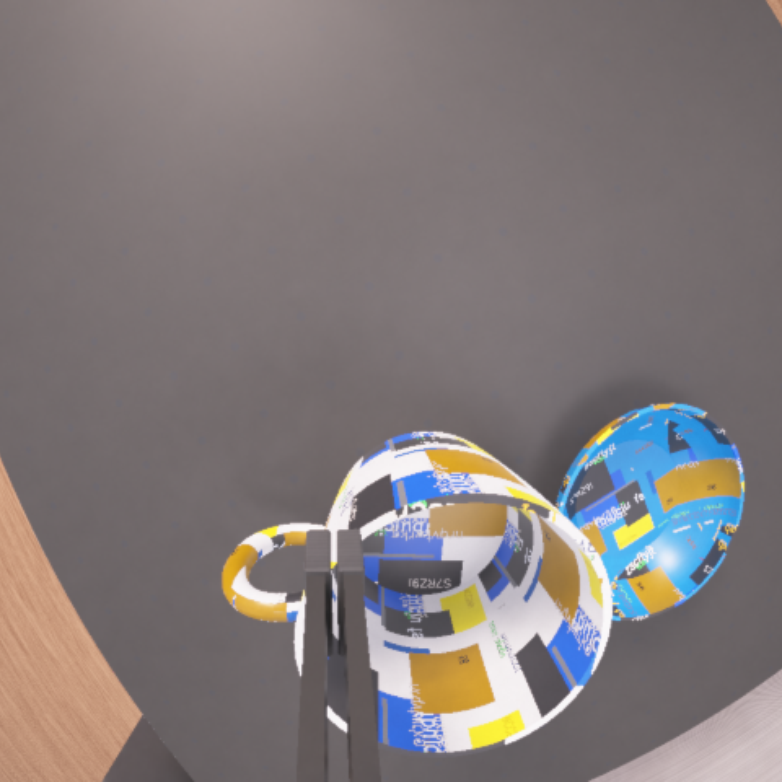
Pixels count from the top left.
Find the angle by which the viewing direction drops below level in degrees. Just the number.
84
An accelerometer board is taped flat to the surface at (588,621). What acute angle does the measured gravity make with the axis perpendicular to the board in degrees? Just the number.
90
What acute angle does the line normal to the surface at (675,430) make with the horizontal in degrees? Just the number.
41
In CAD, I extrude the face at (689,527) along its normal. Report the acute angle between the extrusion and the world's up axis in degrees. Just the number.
47
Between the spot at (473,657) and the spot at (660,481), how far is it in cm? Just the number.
14
